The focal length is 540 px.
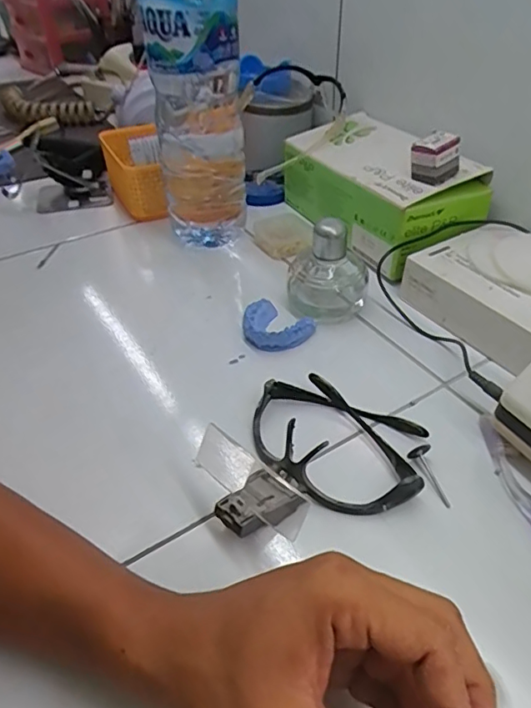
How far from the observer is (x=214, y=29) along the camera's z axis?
0.471 m

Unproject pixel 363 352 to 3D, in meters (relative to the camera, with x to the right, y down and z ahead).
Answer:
(0.096, -0.001, 0.506)

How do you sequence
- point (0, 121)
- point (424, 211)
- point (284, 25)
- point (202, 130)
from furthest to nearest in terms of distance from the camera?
1. point (284, 25)
2. point (0, 121)
3. point (202, 130)
4. point (424, 211)

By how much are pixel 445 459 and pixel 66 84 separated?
1.010 m

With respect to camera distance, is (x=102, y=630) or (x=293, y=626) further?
(x=102, y=630)

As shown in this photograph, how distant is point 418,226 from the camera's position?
1.656ft

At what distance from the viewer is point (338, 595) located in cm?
21.0

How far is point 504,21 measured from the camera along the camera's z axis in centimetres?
84.8

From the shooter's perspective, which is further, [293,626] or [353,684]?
[353,684]

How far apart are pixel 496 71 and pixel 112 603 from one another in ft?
3.263

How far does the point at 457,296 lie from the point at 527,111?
2.315 ft

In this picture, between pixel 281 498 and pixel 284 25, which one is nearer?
pixel 281 498

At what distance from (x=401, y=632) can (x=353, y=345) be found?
328 mm

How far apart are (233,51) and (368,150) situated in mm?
175

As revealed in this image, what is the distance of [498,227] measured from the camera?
1.707ft

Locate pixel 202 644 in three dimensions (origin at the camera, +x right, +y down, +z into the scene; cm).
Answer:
(-2.5, 12.0, 21.8)

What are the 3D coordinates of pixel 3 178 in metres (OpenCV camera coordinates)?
(-0.335, -0.224, 0.729)

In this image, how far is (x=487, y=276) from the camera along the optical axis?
47.0 centimetres

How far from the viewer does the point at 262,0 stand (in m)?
1.001

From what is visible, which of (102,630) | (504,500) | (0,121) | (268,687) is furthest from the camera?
(0,121)

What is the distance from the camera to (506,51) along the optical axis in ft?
2.889

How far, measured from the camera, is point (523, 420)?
0.341 meters

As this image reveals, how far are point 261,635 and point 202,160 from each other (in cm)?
49.2
